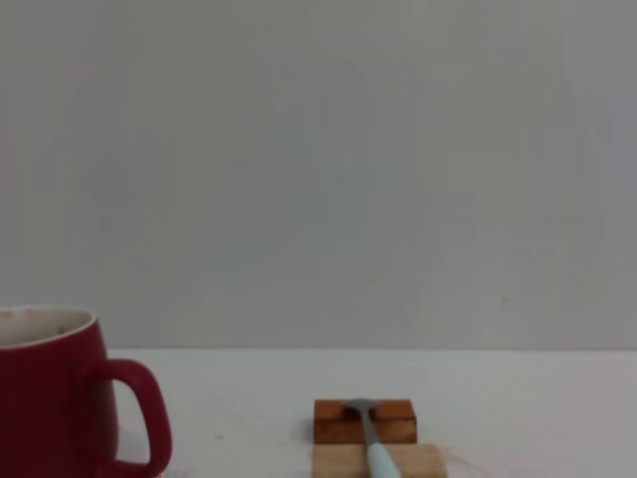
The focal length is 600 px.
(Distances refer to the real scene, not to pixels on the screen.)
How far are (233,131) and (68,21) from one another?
6.02 inches

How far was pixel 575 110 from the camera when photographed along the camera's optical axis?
0.487 m

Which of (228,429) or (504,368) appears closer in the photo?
(228,429)

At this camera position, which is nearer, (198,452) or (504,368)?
(198,452)

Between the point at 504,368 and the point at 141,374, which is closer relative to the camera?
the point at 141,374

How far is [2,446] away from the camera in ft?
0.841

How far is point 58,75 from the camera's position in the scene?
0.489 meters

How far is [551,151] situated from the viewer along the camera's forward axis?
49.4 cm

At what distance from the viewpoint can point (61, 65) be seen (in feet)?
1.598

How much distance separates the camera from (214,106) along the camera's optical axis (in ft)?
1.612

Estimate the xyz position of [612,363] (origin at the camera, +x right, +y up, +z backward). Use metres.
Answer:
(0.235, -0.101, -0.499)

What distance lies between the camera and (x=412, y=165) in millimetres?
499

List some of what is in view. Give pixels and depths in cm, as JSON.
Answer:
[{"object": "spoon", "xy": [373, 443], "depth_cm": 33.4}, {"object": "cup", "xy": [60, 399], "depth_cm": 27.1}]

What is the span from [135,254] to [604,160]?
1.307 ft

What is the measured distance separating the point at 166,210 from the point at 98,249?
0.070m

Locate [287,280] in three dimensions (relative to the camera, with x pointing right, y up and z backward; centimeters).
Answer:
(-3.3, -3.5, -52.2)

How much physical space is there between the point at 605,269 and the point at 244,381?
314mm

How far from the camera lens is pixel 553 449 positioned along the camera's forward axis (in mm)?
352
